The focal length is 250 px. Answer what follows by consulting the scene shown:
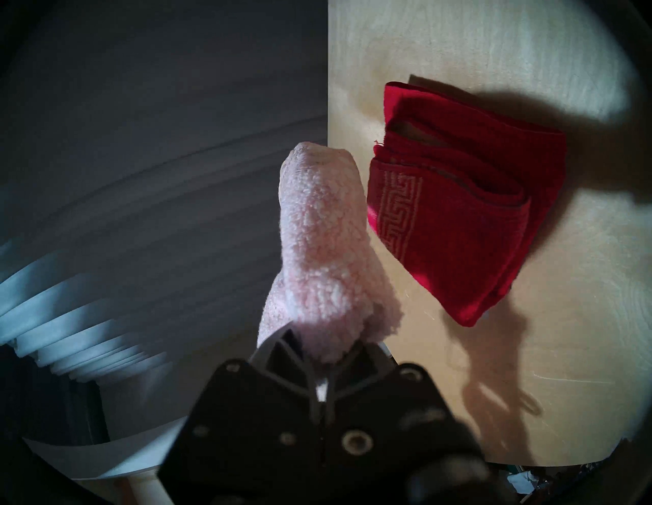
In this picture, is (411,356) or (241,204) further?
(241,204)

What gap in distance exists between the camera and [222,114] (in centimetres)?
81.8

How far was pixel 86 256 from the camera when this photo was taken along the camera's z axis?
93.6 centimetres

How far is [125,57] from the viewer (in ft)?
1.758

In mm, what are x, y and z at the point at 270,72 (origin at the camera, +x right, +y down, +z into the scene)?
(-178, -610, 783)

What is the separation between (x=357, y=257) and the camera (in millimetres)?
117

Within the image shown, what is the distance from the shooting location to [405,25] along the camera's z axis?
19.7 centimetres

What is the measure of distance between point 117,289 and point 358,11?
1518mm

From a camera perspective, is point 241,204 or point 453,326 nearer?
point 453,326

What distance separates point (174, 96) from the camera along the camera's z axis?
70.2 cm

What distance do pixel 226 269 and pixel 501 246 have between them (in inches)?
57.43

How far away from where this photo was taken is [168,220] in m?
1.025

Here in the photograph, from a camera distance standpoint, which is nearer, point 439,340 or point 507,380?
point 507,380

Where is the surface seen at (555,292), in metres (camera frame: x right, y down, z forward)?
(0.192, 0.035, 0.173)

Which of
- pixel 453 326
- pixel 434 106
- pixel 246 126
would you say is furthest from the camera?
pixel 246 126

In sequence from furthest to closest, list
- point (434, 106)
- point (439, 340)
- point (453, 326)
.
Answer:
point (439, 340) → point (453, 326) → point (434, 106)

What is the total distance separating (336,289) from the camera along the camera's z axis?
0.346 ft

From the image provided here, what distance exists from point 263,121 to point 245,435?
102.8 cm

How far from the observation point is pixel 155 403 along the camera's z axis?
184.8cm

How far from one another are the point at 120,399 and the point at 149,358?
0.578 meters

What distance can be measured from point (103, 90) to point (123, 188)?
37.2cm

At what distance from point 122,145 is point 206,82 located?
1.157ft

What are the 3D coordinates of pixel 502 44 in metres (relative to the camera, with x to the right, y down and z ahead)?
(0.126, -0.144, 0.134)
